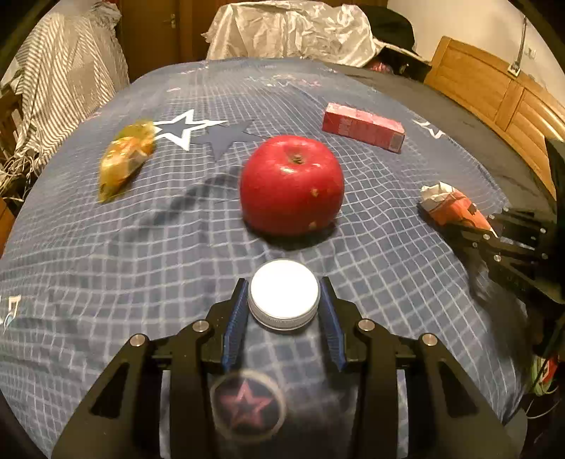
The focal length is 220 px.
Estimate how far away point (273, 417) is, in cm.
7.9
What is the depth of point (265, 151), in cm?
13.3
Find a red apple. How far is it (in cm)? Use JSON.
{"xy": [292, 184], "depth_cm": 12.4}
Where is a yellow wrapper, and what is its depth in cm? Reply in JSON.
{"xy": [125, 162], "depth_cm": 16.3}
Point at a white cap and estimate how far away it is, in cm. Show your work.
Location: (283, 294)
Endpoints: (248, 288), (319, 301)
Size in pixels = √((319 - 248)² + (301 - 288)²) = 72 px
Real size ≈ 3.7 cm
Depth = focal length · real size / size in pixels = 220 · 3.7 / 72 = 11.3 cm
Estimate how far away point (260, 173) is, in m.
0.130
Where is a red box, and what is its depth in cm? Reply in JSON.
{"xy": [364, 126], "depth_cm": 26.9}
